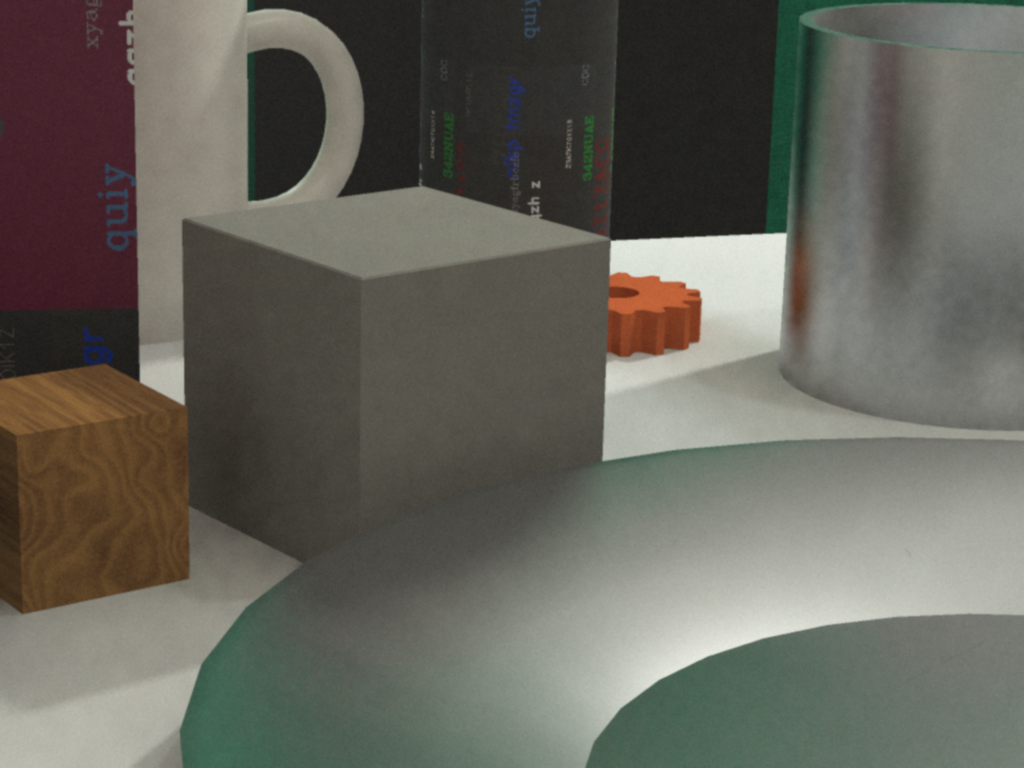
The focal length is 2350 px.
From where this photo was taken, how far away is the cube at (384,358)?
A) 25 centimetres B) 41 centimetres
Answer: B) 41 centimetres
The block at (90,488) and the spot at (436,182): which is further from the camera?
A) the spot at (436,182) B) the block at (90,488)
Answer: A) the spot at (436,182)
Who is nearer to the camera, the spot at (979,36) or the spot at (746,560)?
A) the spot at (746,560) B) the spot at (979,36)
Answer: A) the spot at (746,560)
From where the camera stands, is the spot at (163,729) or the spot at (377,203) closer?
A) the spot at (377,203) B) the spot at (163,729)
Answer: B) the spot at (163,729)
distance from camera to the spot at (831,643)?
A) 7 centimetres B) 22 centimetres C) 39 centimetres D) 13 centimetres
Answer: C) 39 centimetres
